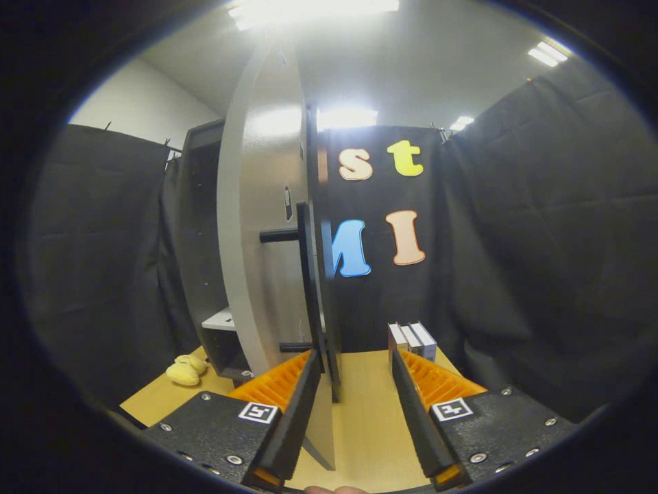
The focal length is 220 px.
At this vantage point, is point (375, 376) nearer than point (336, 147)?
Yes

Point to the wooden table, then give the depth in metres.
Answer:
(367, 418), 0.414 metres

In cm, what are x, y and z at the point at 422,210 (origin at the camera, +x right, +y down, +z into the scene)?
(45.5, -20.9, 102.6)

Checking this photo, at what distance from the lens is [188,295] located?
478mm

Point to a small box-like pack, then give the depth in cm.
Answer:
[412, 339], 50.5 cm

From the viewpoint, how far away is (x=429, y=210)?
1.02 m

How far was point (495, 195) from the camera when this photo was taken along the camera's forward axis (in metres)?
0.73

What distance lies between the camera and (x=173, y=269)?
1.03m

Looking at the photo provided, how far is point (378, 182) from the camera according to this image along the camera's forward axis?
1.05 metres

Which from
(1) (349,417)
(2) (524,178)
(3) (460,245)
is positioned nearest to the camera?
(1) (349,417)

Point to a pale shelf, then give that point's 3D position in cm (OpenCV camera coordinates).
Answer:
(221, 320), at (-30.0, 22.0, 53.2)

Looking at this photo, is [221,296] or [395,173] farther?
[395,173]

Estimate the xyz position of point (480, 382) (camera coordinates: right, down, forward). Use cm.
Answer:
(68.3, 73.0, 68.0)

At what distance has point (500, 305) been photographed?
718 millimetres

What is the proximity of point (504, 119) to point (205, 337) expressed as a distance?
1.38m

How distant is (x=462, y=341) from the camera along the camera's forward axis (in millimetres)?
918

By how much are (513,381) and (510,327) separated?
12.10 inches

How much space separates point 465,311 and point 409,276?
0.34 meters

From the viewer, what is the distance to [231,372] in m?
0.51

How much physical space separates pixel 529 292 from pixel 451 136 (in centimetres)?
99.1
